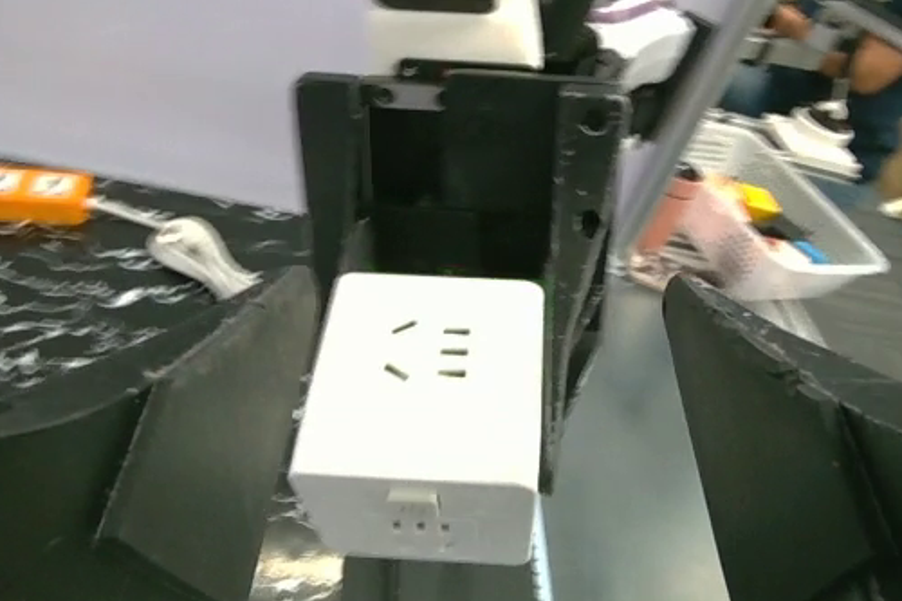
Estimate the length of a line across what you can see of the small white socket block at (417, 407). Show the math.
Actual size ≈ 7.5 cm
Edge pixels: (409, 557), (425, 276)
Size in pixels = √((425 - 409)² + (557 - 276)²) = 281 px
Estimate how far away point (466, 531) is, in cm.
17.8
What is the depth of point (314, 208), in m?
0.229
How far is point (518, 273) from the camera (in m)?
0.265
